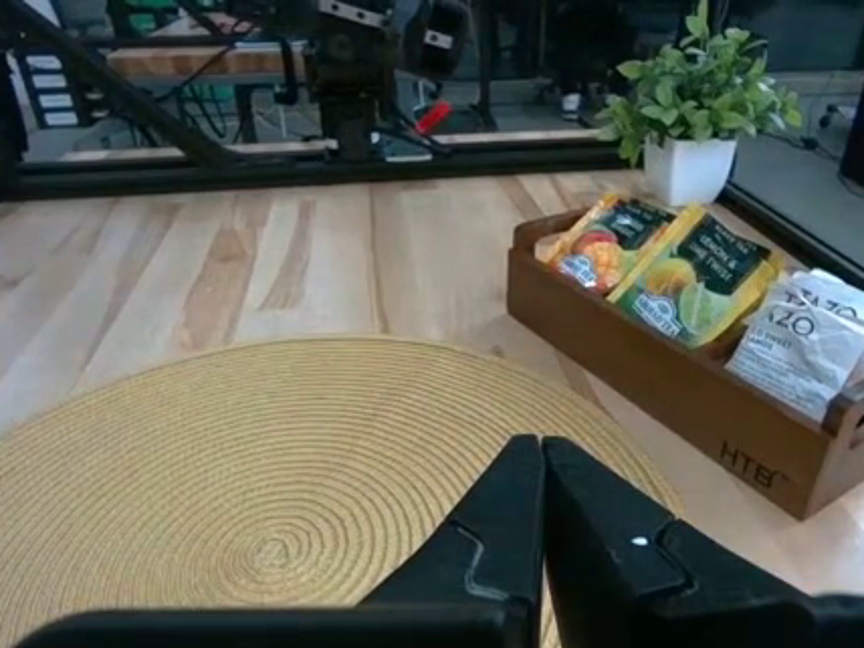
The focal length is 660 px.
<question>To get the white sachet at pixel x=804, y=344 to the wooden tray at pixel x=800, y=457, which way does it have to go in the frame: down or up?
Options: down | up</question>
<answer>down</answer>
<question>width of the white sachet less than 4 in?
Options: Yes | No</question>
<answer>Yes</answer>
